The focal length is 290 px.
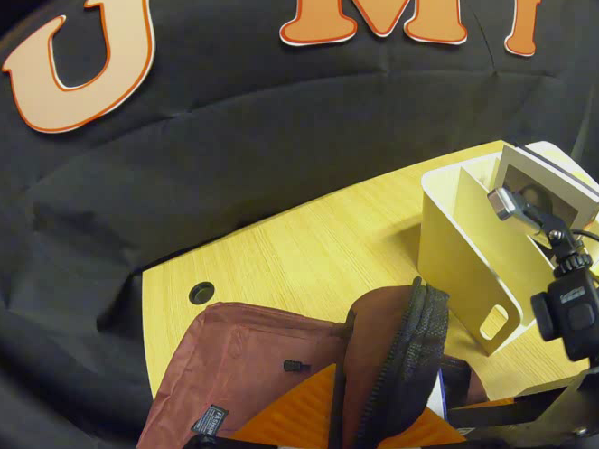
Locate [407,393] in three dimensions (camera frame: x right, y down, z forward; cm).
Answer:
(3.9, 7.2, 8.5)

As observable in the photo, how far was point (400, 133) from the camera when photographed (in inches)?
23.06

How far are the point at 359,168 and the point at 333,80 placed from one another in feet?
0.833

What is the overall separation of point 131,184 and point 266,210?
11.68 inches

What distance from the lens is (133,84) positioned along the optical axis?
0.325 metres

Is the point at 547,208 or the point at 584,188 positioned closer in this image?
the point at 584,188

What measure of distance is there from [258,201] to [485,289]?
0.463 meters

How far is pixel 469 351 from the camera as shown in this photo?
12.80 inches

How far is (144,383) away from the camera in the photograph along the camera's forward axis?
1.569ft

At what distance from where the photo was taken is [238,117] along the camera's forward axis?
1.437 ft

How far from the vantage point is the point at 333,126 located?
0.514m

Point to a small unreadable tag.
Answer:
(209,420)

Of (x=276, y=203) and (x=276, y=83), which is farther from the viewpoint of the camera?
(x=276, y=203)

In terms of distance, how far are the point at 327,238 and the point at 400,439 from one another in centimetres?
50.8

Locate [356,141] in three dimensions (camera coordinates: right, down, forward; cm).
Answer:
(11.1, -19.6, 56.3)

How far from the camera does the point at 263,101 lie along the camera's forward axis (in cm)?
42.9

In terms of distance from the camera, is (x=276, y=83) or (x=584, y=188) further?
(x=276, y=83)

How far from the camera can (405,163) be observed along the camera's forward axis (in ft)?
2.231
